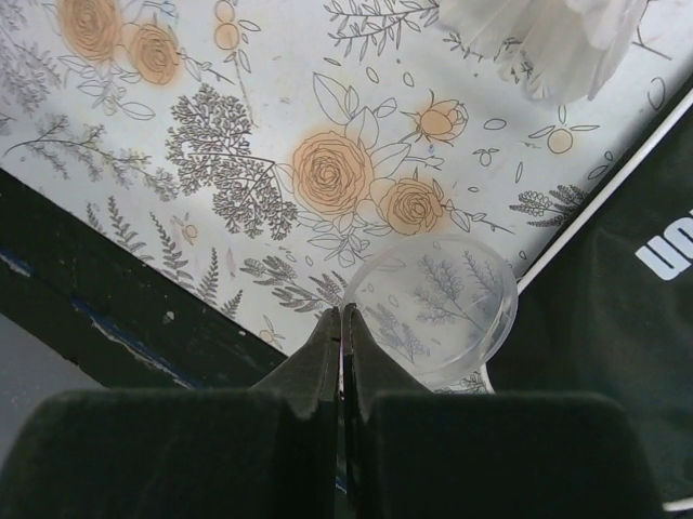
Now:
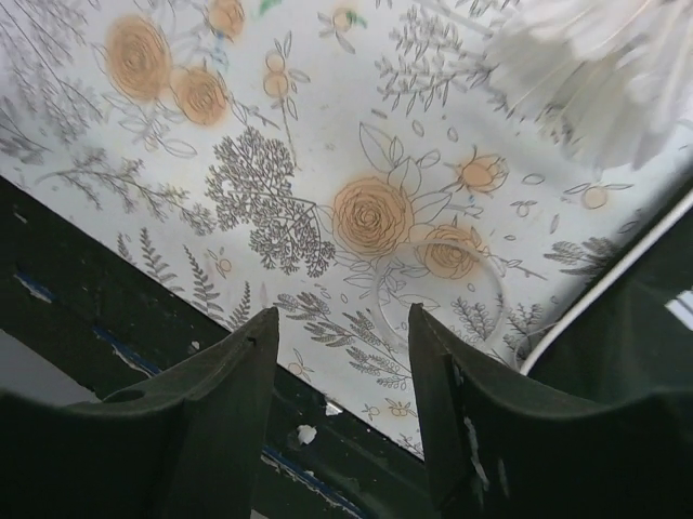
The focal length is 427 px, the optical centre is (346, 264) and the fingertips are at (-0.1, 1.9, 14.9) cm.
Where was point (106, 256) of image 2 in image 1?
[77, 227]
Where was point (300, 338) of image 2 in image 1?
[269, 305]
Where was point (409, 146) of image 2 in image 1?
[365, 95]
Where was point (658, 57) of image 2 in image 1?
out of view
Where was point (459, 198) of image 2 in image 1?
[419, 148]
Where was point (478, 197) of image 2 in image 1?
[438, 146]
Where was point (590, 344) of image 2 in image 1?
[558, 299]
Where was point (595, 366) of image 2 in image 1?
[562, 320]
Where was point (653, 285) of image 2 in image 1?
[620, 233]
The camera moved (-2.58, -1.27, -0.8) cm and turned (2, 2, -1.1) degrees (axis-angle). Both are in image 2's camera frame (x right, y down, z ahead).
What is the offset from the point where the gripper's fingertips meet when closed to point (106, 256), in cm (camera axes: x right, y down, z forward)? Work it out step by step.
In image 1: (77, 227)
Lens distortion: small
Without the rotation = (77, 227) rotated by (-2, -2, 1.1) degrees = (57, 236)
Disparity in x = 57 − 106 = -49 px
Pixels from centre = 57 − 346 = -289 px
Depth = (focal length × move right − pixels from centre × move ahead) / disparity = (427 × (-2.58) − (-289) × (-0.8)) / (-49) = (-1101.66 − 231.2) / (-49) = -1332.86 / (-49) = 27.2 cm
Right of the camera ≈ -15.5 cm
Down from the camera ≈ -0.5 cm
Offset = (right, down, depth) − fingertips = (-15.5, -0.5, 27.2) − (-0.1, 1.9, 14.9) = (-15.4, -2.4, 12.3) cm
Is that point where the fingertips would close? no
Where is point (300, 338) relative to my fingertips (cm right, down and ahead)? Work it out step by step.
In image 1: (269, 305)
Lens distortion: small
Without the rotation = (269, 305) rotated by (-2, -2, 1.1) degrees = (252, 319)
Disparity in x = 252 − 300 = -48 px
Pixels from centre = 252 − 346 = -94 px
Depth = (focal length × move right − pixels from centre × move ahead) / disparity = (427 × (-2.58) − (-94) × (-0.8)) / (-48) = (-1101.66 − 75.2) / (-48) = -1176.86 / (-48) = 24.5 cm
Right of the camera = (x − centre x) × depth / focal length = (300 − 346) × 24.5 / 427 = -2.6 cm
Down from the camera = (y − centre y) × depth / focal length = (338 − 264) × 24.5 / 427 = 4.2 cm
Offset = (right, down, depth) − fingertips = (-2.6, 4.2, 24.5) − (-0.1, 1.9, 14.9) = (-2.5, 2.3, 9.6) cm
Is that point where the fingertips would close? no
